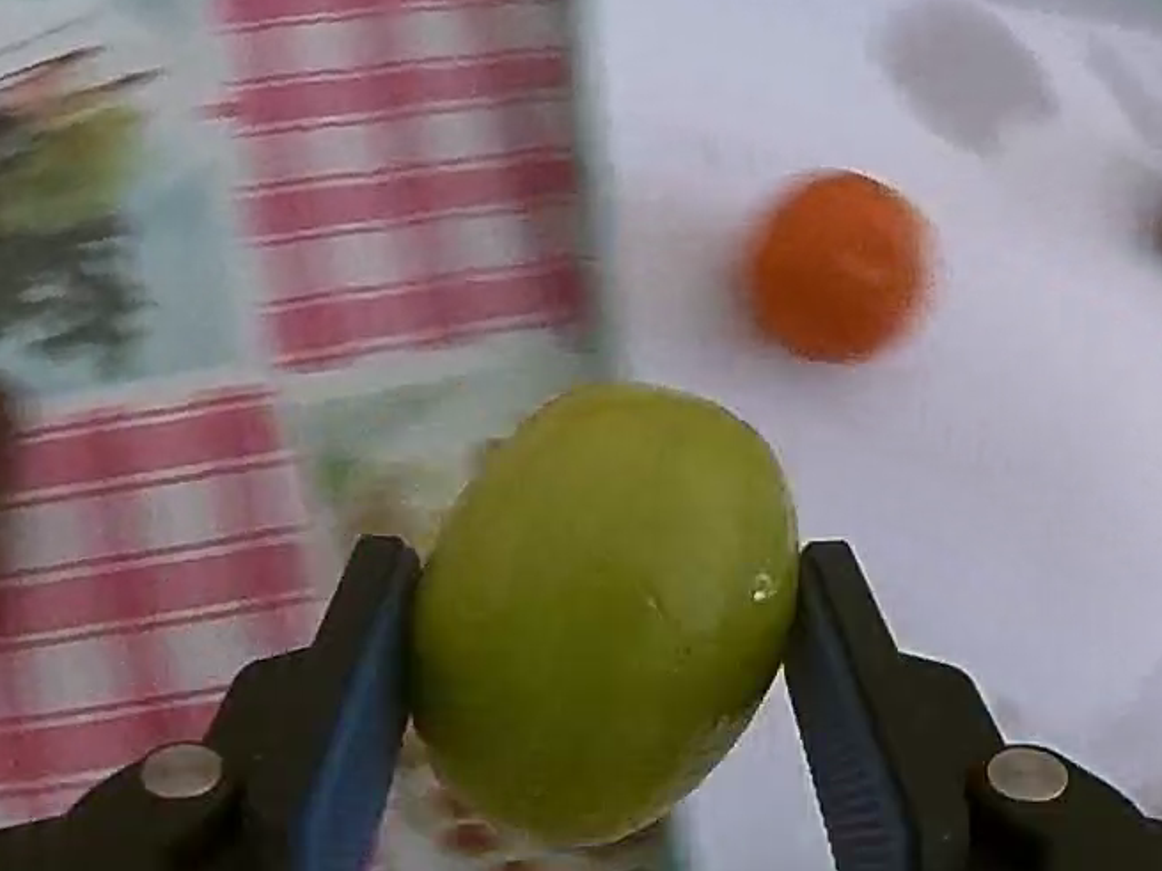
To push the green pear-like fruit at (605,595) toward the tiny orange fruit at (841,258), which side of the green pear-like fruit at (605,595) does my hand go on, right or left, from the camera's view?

Left.

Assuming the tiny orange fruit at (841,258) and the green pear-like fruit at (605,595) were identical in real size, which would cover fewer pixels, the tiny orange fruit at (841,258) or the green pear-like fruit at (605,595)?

The tiny orange fruit.

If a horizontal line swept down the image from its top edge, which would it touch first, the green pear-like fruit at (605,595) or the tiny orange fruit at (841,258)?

The tiny orange fruit.

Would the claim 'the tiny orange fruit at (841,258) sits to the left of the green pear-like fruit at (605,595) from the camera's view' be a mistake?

Yes.

